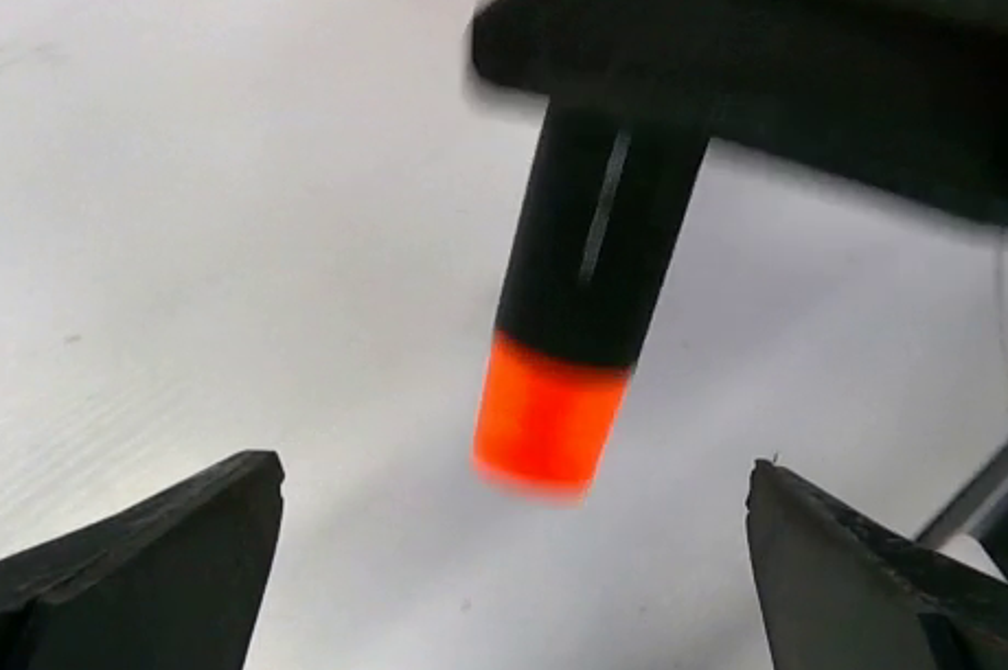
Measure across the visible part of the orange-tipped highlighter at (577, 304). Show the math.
Real size ≈ 2.7 cm
Opposite edges: (505, 286), (649, 322)
Size in pixels = √((649 − 505)² + (322 − 286)²) = 148 px
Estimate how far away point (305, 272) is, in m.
0.343
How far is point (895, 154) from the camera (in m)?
0.110
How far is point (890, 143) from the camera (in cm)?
11.0
